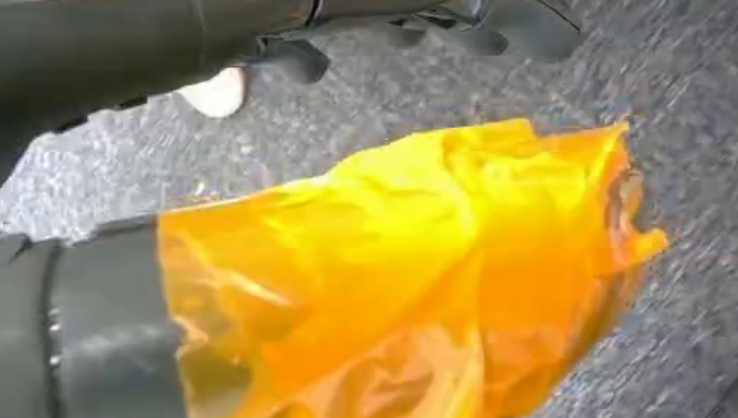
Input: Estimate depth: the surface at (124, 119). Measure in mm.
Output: 1104 mm
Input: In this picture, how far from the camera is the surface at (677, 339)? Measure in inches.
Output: 22.8 in
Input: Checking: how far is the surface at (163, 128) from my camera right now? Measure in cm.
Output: 104.4 cm
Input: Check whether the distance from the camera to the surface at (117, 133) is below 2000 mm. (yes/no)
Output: Yes
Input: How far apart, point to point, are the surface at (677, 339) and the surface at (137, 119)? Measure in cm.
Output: 87.7 cm
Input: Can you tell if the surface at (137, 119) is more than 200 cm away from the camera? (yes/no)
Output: No
